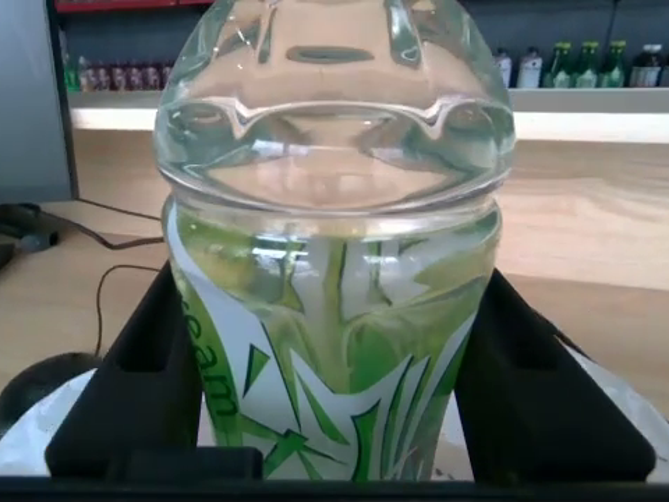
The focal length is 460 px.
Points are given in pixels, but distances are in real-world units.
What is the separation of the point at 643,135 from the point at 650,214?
5.96 inches

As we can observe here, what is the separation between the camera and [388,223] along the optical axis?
7.4 centimetres

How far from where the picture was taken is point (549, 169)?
17.19 inches

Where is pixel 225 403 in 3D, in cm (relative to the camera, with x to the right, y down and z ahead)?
(-2.2, 3.0, 8.9)

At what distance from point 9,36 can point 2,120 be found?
0.070m

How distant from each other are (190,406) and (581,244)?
46.0 centimetres

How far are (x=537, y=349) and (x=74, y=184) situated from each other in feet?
1.390

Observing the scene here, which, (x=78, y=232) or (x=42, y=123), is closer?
(x=42, y=123)

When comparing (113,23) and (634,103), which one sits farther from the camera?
(113,23)

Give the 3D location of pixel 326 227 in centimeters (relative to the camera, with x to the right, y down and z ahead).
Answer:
(-0.1, -0.4, 7.2)

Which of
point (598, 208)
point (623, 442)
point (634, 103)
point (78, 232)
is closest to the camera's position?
point (623, 442)

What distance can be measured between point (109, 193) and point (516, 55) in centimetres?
167.9

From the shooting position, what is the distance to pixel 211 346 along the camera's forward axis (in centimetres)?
8.2

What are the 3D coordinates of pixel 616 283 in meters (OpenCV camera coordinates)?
(0.269, 0.031, 0.471)

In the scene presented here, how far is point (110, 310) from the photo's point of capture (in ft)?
1.392

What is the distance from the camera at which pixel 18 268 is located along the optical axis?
493 millimetres

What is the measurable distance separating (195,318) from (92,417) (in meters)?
0.023

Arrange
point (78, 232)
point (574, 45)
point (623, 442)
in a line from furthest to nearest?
point (574, 45), point (78, 232), point (623, 442)

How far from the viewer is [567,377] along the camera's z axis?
82mm

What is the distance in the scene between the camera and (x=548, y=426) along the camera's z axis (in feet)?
0.237

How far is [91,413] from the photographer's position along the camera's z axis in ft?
0.227

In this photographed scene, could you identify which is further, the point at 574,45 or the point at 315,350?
the point at 574,45

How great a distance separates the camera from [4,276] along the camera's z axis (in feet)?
1.564
